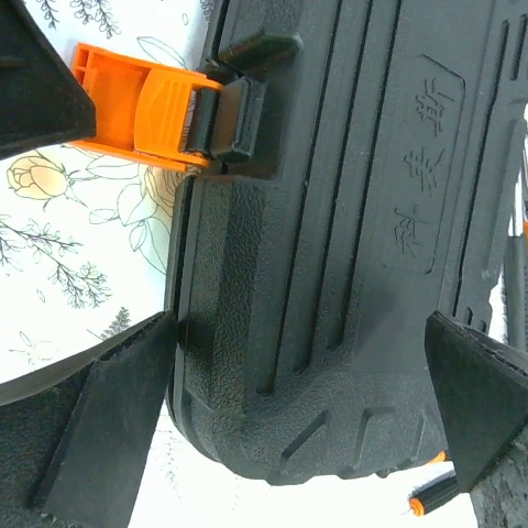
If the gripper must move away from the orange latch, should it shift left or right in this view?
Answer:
Right
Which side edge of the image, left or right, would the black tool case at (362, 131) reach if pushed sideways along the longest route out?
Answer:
Left
